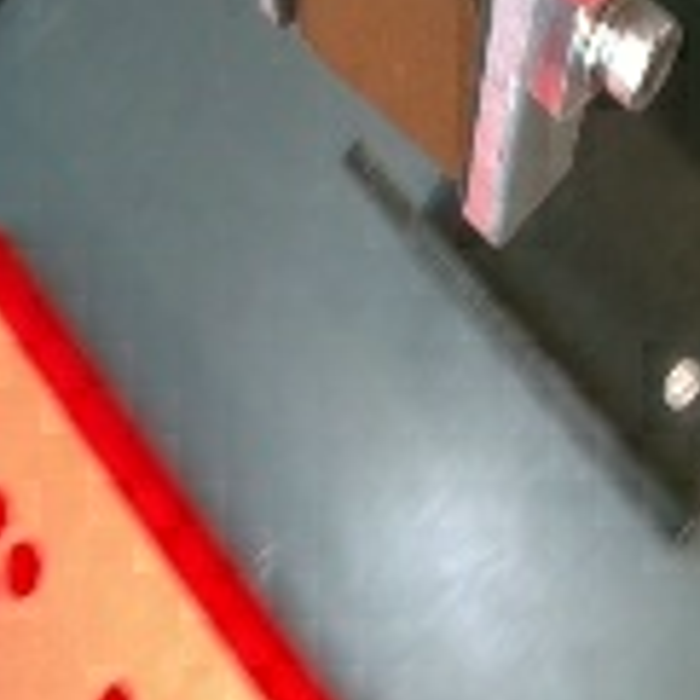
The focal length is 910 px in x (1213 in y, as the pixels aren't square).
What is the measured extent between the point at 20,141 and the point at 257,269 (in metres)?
0.127

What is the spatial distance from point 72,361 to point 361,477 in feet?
0.390

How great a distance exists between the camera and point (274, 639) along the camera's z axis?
0.320m

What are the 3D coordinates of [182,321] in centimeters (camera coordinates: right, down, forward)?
(-6.6, -0.9, 35.8)

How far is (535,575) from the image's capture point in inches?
11.96

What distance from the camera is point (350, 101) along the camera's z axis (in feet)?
1.135

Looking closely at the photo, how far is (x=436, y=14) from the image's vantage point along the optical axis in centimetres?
12.8

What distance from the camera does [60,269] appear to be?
1.246 feet

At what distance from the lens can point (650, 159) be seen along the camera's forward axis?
300mm

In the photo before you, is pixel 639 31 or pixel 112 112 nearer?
pixel 639 31

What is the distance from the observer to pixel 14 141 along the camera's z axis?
39.6 cm

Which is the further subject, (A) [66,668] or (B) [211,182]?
(B) [211,182]

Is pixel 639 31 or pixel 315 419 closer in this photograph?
pixel 639 31

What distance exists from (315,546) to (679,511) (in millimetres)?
142

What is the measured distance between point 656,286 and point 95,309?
0.218 metres

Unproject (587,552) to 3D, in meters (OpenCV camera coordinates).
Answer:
(0.077, 0.049, 0.299)

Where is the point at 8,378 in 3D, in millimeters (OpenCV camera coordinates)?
(-120, 7, 320)

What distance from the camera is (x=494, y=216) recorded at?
0.127 meters

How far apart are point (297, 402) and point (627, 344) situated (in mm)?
118

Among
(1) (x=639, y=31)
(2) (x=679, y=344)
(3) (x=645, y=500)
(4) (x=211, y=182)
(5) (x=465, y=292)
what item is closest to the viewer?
(1) (x=639, y=31)

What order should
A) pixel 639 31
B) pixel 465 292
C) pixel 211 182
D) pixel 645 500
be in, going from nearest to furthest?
pixel 639 31
pixel 645 500
pixel 465 292
pixel 211 182

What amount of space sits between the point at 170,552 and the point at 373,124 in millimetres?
139

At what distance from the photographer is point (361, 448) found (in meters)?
0.328
